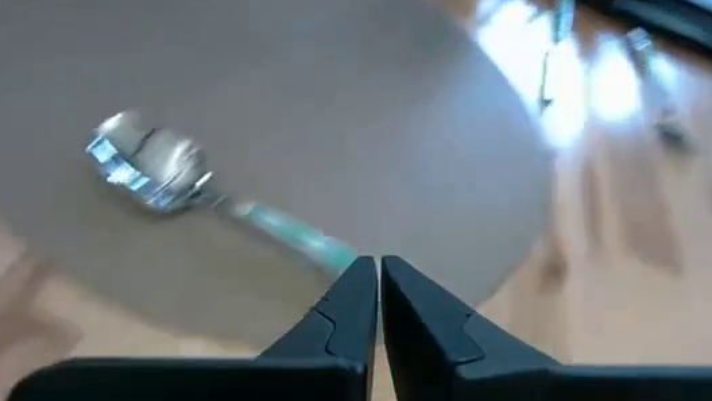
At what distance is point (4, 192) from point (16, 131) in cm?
3.8

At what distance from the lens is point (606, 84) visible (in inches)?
15.97

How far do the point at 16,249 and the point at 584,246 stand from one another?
298 mm

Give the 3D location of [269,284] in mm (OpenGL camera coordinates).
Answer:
(-40, -38, -199)

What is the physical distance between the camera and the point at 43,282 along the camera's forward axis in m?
0.17

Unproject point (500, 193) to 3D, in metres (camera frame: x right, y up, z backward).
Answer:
(0.090, 0.004, -0.274)

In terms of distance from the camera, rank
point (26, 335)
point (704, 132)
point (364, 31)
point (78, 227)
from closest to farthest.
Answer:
point (26, 335) < point (78, 227) < point (364, 31) < point (704, 132)

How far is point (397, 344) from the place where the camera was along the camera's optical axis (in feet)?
0.28

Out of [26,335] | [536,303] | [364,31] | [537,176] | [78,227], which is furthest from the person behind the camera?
[364,31]

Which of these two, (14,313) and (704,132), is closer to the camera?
(14,313)

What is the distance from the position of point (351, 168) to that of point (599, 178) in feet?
0.61

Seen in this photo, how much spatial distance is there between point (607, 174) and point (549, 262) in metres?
0.11

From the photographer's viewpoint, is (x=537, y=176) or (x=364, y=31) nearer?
(x=537, y=176)

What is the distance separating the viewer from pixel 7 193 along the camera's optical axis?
192mm

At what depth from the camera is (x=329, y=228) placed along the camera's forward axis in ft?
0.74

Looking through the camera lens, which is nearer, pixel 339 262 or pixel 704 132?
pixel 339 262

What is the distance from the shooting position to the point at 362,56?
323 millimetres

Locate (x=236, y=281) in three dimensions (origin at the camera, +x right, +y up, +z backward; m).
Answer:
(-0.054, -0.037, -0.195)

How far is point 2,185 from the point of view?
0.19 metres

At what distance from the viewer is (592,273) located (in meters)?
0.26

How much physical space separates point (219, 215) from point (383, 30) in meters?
0.22

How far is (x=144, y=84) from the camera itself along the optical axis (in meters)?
0.25

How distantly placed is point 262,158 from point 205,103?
0.170 feet
